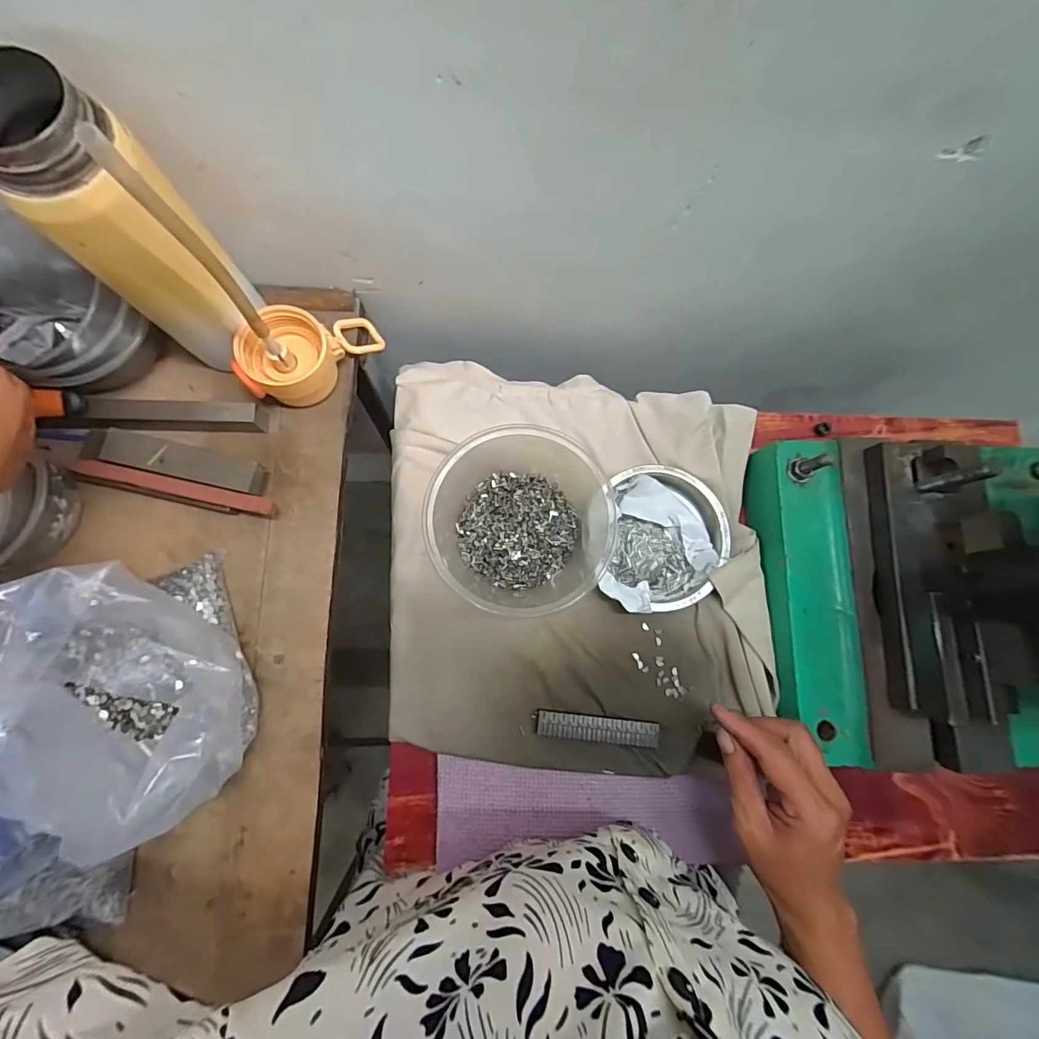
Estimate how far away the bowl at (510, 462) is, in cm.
37.4
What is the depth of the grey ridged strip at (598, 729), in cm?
37.8
